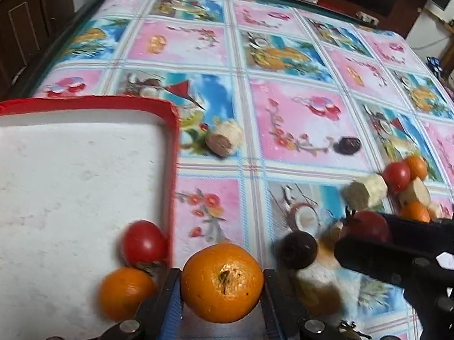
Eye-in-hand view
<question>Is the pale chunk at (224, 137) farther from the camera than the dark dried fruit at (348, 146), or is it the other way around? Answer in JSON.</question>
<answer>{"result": "dark dried fruit"}</answer>
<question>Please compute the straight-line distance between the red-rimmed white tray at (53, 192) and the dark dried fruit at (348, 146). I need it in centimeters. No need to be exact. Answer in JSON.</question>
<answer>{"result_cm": 27}</answer>
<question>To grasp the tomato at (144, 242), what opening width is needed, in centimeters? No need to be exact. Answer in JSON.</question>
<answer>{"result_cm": 3}</answer>
